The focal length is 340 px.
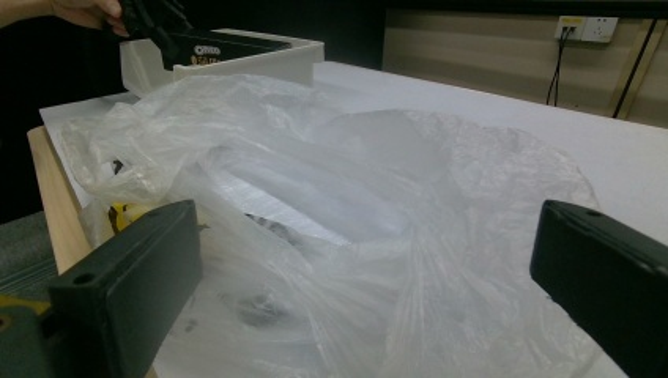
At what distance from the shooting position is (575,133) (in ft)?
1.205

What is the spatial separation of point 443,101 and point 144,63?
0.480m

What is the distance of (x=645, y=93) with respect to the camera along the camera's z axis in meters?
1.189

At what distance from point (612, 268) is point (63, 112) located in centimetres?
65.1

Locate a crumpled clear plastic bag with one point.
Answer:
[347,213]

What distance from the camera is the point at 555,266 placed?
85mm

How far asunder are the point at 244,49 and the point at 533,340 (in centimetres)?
46.5

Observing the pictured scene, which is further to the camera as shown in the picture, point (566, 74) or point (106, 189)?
point (566, 74)

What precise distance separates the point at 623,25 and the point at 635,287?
60.37 inches

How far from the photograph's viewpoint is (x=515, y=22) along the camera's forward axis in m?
1.338

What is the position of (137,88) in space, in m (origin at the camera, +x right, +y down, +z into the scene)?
(-0.307, -0.157, 0.535)

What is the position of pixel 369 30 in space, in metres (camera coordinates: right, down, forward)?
(0.147, -0.642, 1.387)

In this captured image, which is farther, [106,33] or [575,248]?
[106,33]

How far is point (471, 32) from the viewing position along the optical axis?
1.460 metres

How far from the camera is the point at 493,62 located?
57.20 inches

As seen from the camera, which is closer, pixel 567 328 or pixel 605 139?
pixel 567 328

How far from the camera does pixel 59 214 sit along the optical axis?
0.310 meters

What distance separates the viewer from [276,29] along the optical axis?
1.176m
